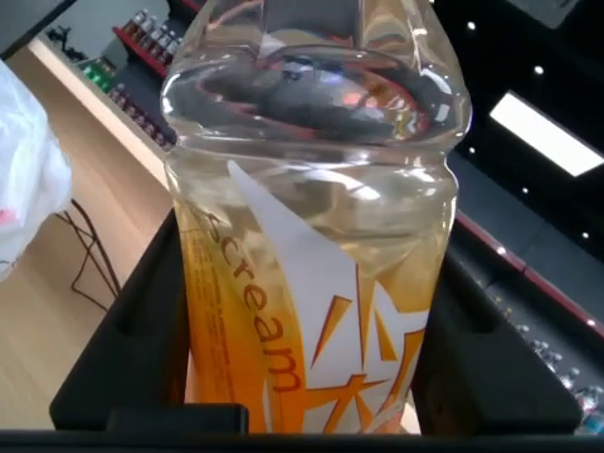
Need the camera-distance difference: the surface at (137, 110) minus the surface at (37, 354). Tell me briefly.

The gap is 67.5 inches.

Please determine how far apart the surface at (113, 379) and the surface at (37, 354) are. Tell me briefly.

Approximately 12.7 inches.

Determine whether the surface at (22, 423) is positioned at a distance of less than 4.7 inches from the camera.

no

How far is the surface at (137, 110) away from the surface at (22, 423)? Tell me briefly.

Looks like 79.9 inches.

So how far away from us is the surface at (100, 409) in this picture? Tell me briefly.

Estimated at 2.3 inches.

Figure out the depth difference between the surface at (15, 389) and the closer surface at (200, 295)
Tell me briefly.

Estimated 7.3 inches.

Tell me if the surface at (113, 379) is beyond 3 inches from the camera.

no

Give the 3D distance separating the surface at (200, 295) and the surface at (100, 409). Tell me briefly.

They're about 1.2 inches apart.

